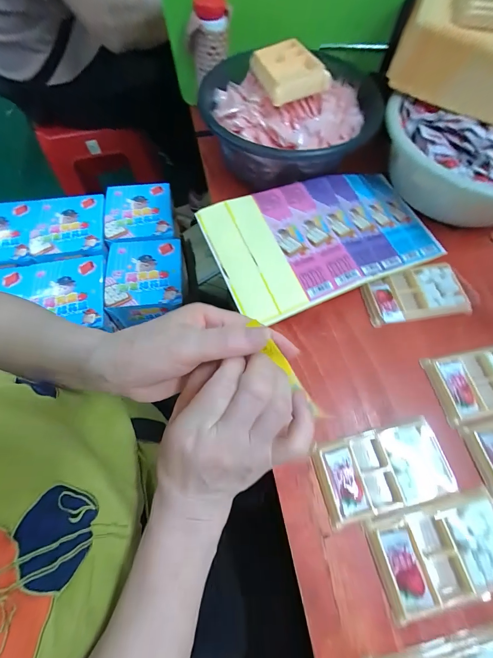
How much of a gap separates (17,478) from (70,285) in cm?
46.4

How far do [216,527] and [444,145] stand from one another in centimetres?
58.8

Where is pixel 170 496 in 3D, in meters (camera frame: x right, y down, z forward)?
(-0.055, 0.122, 0.208)

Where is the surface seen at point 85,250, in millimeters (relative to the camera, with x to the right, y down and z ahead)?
(-340, -165, 600)

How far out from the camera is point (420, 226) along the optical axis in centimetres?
43.4

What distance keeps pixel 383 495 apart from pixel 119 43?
0.928 m

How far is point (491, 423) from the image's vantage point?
12.62 inches

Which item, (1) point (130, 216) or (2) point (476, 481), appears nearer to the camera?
(2) point (476, 481)

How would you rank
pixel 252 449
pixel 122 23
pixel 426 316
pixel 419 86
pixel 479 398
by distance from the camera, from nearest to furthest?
pixel 252 449 → pixel 479 398 → pixel 426 316 → pixel 419 86 → pixel 122 23

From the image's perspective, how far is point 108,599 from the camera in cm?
22.4

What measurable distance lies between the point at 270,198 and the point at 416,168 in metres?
0.206

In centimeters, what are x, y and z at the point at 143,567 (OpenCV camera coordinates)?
(-7.3, 16.8, 20.0)

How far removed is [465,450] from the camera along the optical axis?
1.024ft

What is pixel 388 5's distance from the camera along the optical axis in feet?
1.448

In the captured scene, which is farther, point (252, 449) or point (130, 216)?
point (130, 216)

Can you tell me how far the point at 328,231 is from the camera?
0.385 metres

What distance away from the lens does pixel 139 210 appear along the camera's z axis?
2.093 feet

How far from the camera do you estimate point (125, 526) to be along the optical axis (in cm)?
24.3

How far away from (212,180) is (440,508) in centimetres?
53.1

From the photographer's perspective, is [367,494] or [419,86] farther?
[419,86]

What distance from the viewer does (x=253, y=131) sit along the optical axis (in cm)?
42.0

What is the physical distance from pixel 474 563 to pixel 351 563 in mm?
112

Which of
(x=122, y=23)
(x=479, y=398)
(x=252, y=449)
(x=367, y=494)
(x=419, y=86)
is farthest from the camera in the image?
(x=122, y=23)
